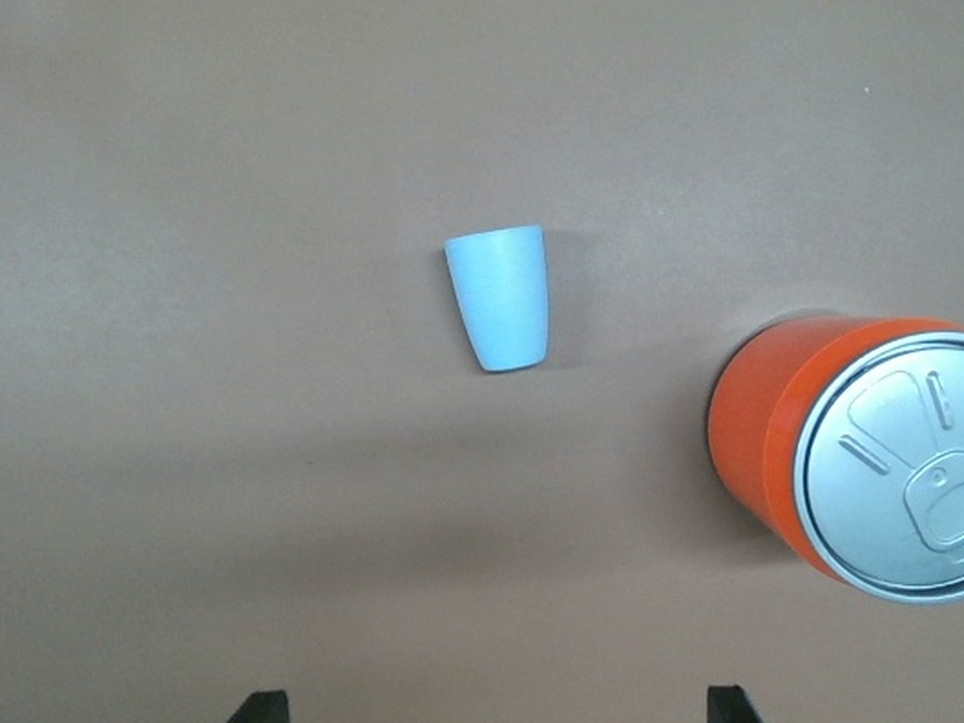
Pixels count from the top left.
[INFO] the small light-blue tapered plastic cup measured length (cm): 10.7
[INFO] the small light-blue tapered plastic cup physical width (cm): 7.0
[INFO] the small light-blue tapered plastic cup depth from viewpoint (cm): 52.7
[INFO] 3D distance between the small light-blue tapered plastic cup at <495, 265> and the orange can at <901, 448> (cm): 30.3
